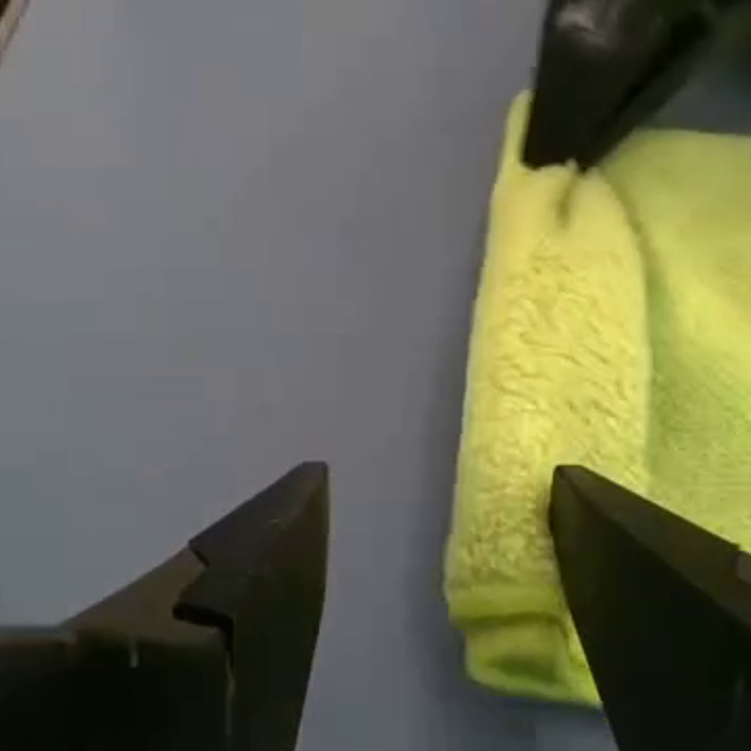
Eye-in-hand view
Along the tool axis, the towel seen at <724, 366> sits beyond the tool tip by 6.1 centimeters.
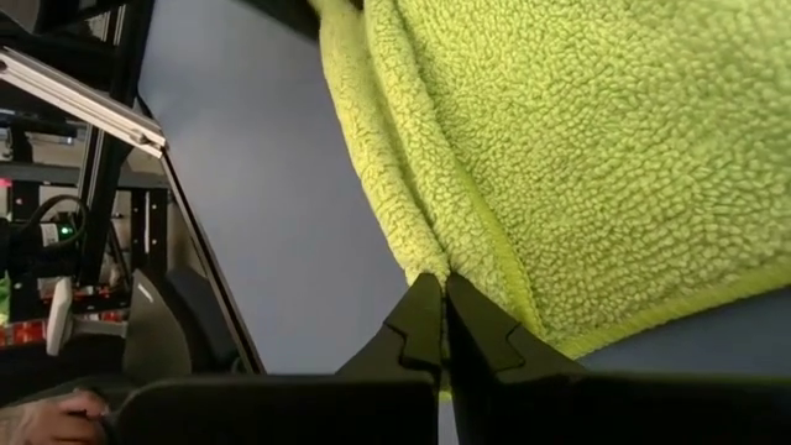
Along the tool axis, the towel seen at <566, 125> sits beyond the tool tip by 0.7 centimeters.
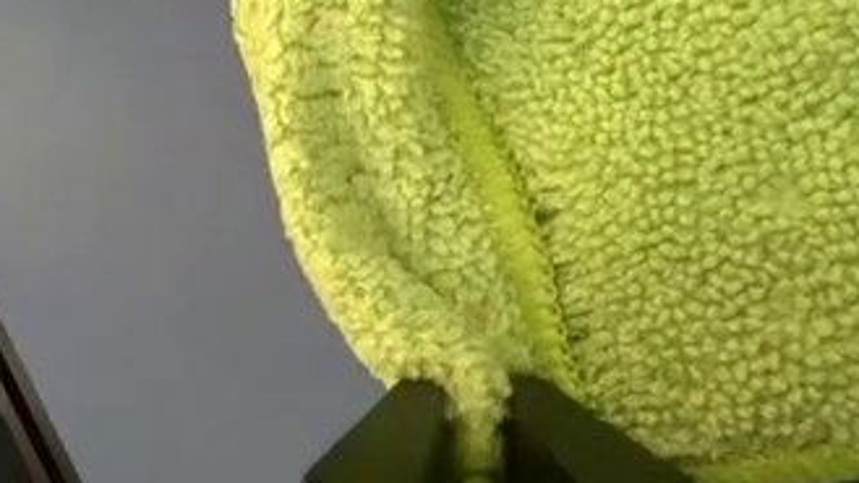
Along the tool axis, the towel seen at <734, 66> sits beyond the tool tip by 0.6 centimeters.
